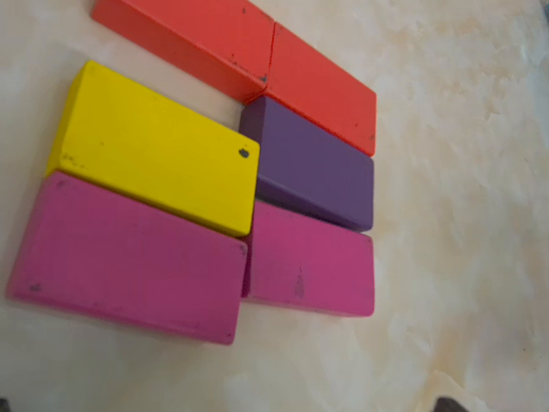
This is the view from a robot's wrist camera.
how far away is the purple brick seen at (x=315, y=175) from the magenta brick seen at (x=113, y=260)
8.1 cm

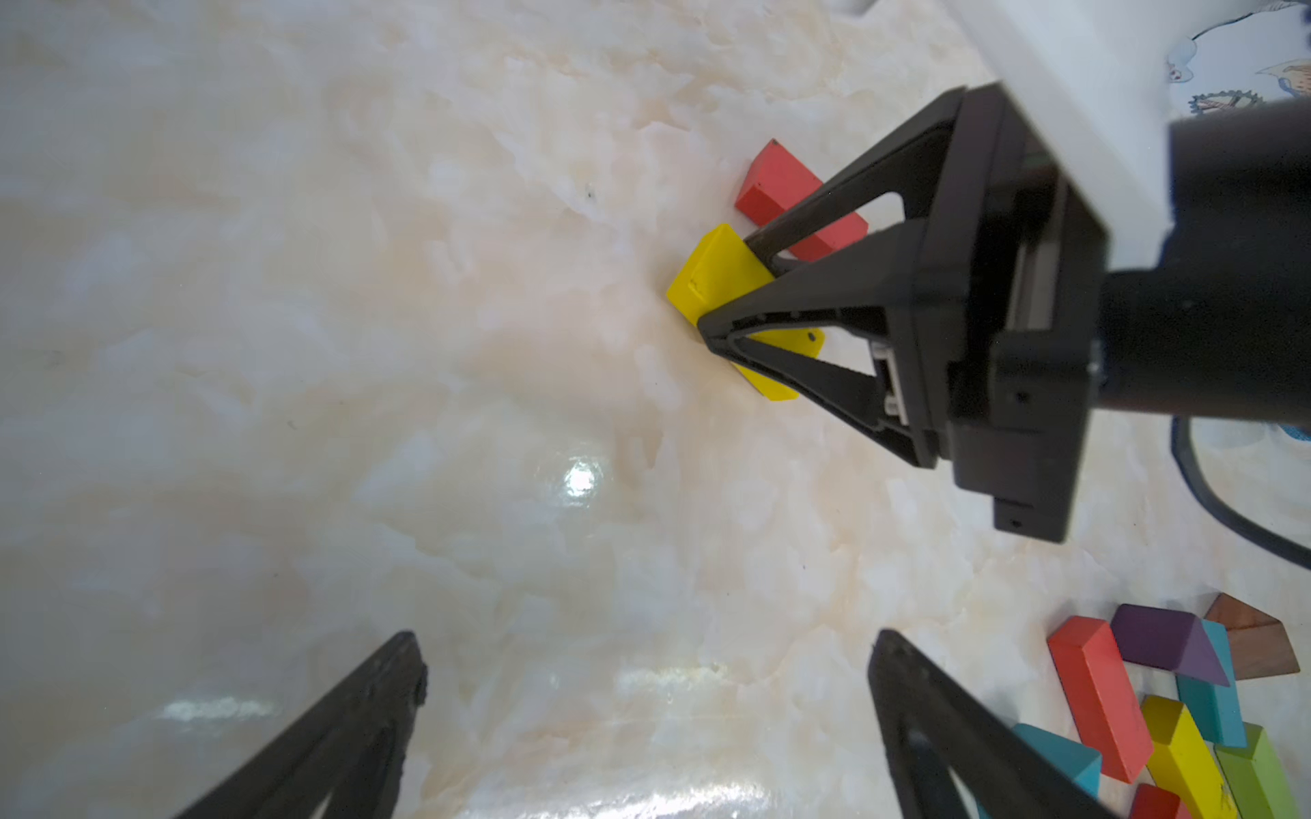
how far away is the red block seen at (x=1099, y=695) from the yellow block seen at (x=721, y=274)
25.2 cm

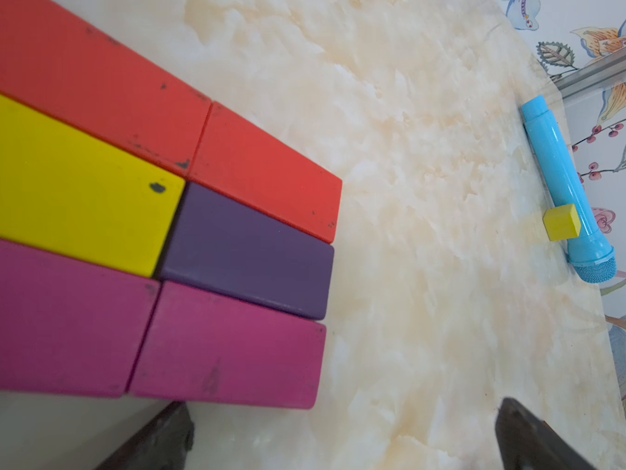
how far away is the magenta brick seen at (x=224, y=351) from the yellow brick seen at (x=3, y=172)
6.6 cm

